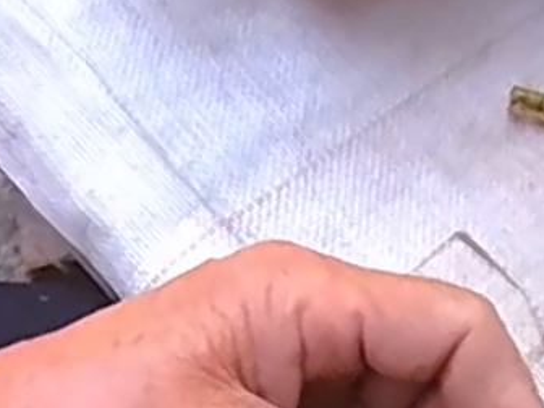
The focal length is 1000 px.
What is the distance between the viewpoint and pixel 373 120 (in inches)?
12.82

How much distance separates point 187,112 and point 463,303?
0.460 ft

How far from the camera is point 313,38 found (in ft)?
1.104

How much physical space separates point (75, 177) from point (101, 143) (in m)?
0.014

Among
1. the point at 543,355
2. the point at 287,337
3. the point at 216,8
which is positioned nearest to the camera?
the point at 287,337

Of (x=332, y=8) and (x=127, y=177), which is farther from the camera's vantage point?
(x=332, y=8)

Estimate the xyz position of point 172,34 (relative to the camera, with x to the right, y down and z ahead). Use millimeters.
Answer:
(-34, -57, 332)

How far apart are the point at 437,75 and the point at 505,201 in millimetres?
48

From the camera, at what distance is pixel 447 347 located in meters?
0.205

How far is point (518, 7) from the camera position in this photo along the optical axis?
1.151ft

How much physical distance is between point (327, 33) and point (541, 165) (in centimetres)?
8.3

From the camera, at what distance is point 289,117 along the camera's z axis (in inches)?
12.74

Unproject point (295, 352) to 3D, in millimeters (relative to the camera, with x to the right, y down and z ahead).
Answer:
(5, 30, 205)

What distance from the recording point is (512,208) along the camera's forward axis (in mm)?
323

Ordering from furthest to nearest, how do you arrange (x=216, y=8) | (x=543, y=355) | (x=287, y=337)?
(x=216, y=8) > (x=543, y=355) > (x=287, y=337)

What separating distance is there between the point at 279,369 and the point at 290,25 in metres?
0.164

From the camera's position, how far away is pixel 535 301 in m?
0.313

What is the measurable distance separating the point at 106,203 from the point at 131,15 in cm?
6.8

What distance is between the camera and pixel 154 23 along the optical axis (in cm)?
33.3

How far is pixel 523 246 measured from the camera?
0.319m

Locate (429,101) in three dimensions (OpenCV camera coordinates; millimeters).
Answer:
(52, -34, 331)

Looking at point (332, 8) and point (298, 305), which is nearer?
point (298, 305)
